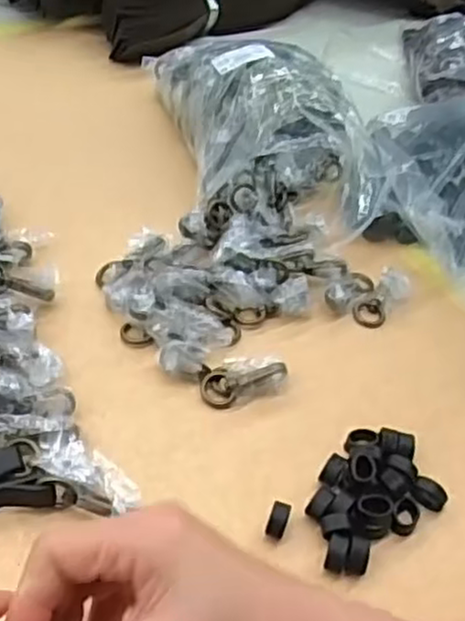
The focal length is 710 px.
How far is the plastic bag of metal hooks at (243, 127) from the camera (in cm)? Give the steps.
Edge pixels: (255, 38), (340, 240)
Physical size ≈ 19.2 cm
Size in pixels = sqrt((340 - 255)^2 + (240 - 38)^2) = 219 px
Depth = focal length * physical size / size in pixels = 710 * 19.2 / 219 = 62.2 cm
